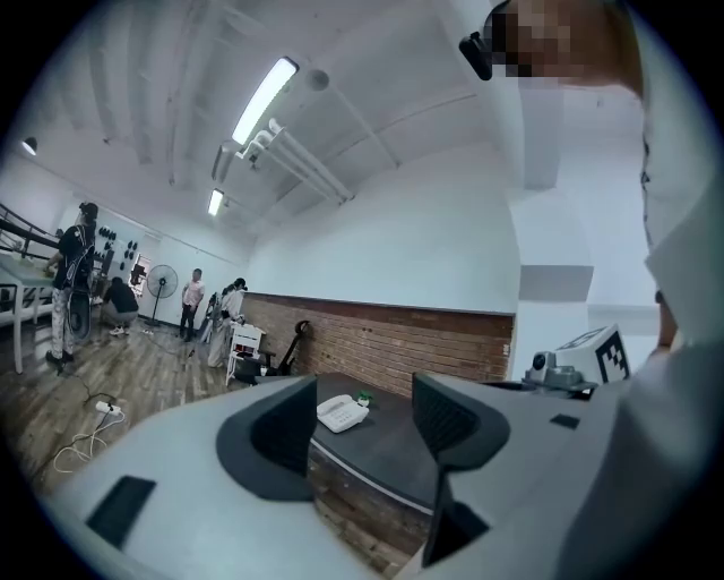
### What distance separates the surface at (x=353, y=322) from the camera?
5.3ft

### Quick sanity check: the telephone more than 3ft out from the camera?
no

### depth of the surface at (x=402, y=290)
4.1ft

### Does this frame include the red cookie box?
no

